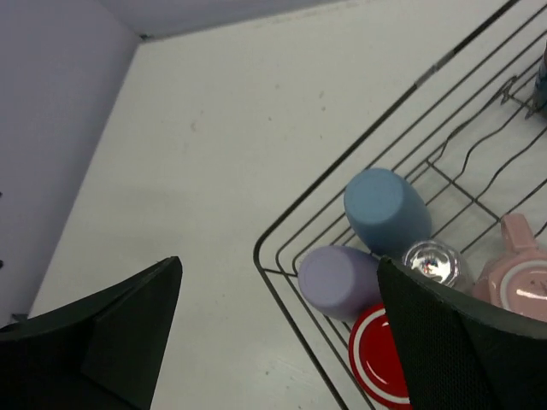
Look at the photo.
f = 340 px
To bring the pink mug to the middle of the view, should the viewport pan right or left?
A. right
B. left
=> A. right
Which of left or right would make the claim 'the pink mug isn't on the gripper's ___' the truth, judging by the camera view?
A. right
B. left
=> B. left
